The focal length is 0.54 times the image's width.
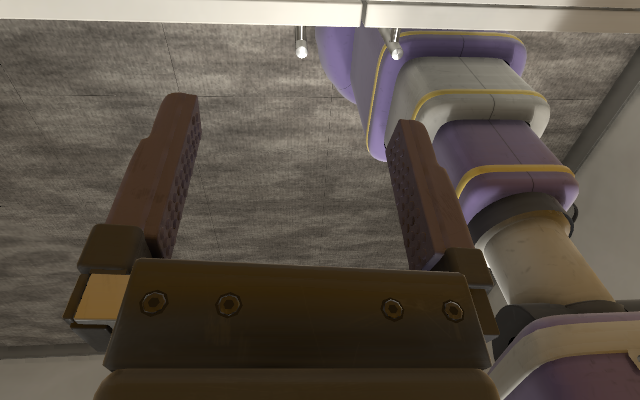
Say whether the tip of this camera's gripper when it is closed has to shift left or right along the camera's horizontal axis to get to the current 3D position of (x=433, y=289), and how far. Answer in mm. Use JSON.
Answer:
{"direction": "right", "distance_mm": 31}

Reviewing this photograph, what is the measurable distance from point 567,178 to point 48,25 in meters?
1.283

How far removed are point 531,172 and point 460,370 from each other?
0.436 m

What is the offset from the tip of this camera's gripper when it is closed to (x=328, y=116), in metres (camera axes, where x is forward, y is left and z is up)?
(1.121, -0.037, 0.269)

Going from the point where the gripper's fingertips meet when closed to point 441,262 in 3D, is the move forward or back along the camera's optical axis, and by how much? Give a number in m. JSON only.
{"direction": "back", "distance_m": 0.033}

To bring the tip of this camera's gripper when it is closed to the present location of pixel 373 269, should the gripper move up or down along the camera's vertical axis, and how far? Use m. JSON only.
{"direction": "down", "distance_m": 0.042}

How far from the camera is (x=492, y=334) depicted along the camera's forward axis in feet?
0.269

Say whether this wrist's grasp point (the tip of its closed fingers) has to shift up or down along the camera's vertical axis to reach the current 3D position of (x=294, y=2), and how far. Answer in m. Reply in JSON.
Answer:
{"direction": "up", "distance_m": 0.121}

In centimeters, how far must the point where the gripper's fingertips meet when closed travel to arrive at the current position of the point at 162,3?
20.7

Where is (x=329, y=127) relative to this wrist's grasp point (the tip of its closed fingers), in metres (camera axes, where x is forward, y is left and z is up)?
(1.154, -0.042, 0.237)

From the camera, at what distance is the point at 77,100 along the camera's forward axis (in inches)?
45.11

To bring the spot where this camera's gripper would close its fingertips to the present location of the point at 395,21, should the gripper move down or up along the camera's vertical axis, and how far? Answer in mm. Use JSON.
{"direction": "up", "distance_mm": 114}

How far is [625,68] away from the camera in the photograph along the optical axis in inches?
46.77

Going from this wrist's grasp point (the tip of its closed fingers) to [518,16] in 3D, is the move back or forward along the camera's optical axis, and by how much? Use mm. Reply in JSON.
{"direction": "forward", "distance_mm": 155}

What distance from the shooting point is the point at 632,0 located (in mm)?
278

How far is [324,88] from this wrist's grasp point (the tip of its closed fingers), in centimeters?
110.1

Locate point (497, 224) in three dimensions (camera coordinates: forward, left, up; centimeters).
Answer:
(41.6, -20.9, -2.9)

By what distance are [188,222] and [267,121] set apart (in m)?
0.650

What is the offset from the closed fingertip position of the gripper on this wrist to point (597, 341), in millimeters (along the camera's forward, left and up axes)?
(145, -222, -136)

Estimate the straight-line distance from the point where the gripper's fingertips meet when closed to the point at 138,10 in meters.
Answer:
0.217
